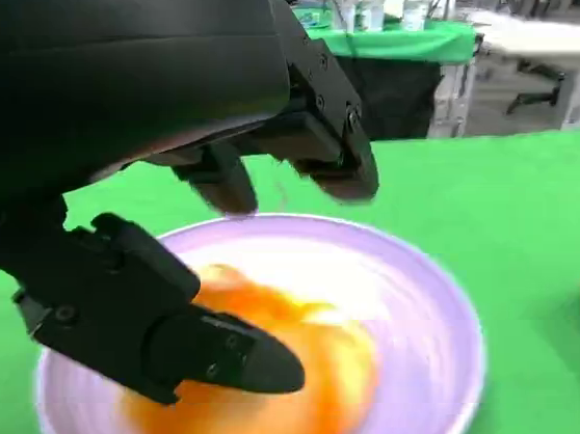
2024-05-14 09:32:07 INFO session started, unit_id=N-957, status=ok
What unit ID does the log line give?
The log line gives the unit ID as N-957.

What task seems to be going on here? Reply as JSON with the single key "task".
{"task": "picking up or placing an orange item on a plate"}

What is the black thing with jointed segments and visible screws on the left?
a robotic hand

How far off is the plate located at x=427, y=314 from whoever took this picture? Roughly is fine.
21 centimetres

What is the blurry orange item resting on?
The blurry orange item is on a light purple plate.

